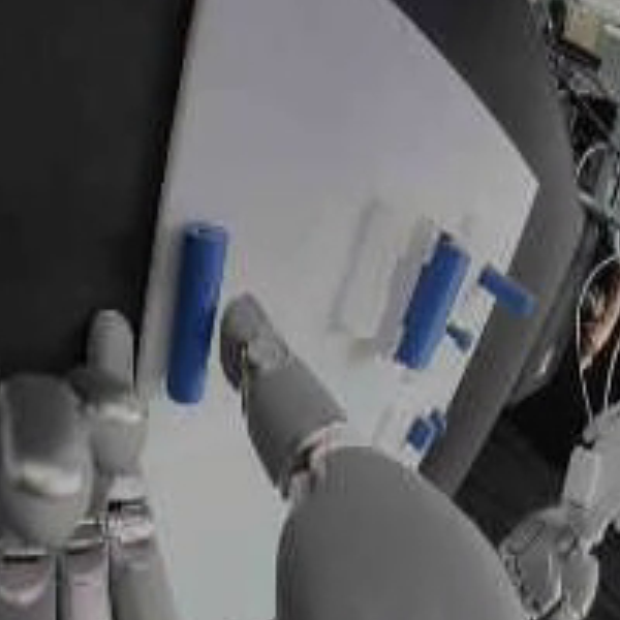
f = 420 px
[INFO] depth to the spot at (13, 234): 0.095 m
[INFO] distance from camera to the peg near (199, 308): 0.135 m
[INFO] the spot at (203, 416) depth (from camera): 0.173 m
